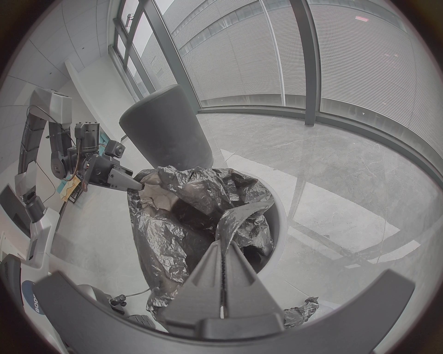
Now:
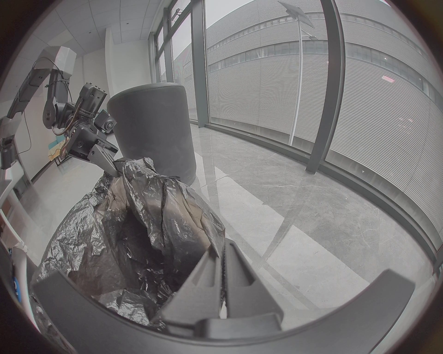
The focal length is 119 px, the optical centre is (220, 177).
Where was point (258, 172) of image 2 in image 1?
[265, 137]
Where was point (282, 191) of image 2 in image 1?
[290, 147]
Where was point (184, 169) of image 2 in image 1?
[204, 154]
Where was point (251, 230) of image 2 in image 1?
[275, 183]
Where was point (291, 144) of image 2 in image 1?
[284, 104]
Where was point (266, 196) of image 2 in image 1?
[278, 155]
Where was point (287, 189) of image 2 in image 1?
[293, 144]
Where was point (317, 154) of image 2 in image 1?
[311, 107]
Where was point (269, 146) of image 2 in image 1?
[265, 112]
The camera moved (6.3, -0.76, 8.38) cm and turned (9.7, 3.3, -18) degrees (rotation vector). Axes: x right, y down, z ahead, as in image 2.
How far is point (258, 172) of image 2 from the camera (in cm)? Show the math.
Same point in image 1: (265, 137)
Lens distortion: small
With the camera's turn undone = (265, 137) rotated by (-9.7, -3.3, 18) degrees = (263, 172)
Shift in x = 263 - 258 = 5 px, too small to triangulate
Depth: about 57.8 cm
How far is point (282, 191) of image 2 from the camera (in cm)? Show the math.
Same point in image 1: (290, 147)
Lens distortion: too large to triangulate
Depth: about 45.4 cm
